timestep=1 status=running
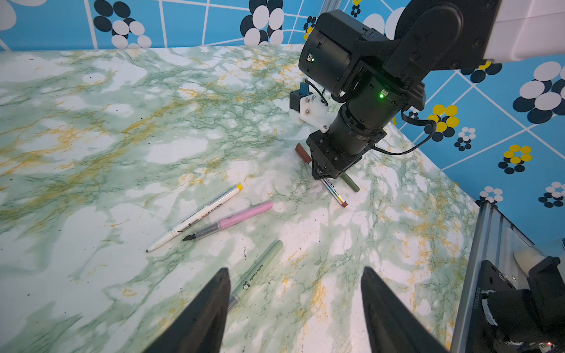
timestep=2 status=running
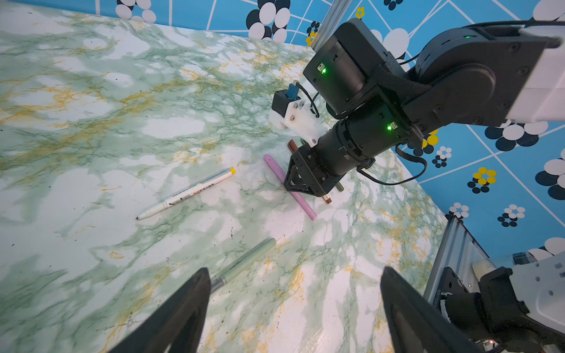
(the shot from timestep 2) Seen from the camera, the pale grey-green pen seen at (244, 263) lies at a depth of 0.246 m.
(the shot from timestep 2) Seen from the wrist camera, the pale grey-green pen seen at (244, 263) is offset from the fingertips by 0.059 m to the left.
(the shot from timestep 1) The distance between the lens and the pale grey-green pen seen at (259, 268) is 0.245 m.
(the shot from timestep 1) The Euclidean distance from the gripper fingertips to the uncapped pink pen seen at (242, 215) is 0.190 m.
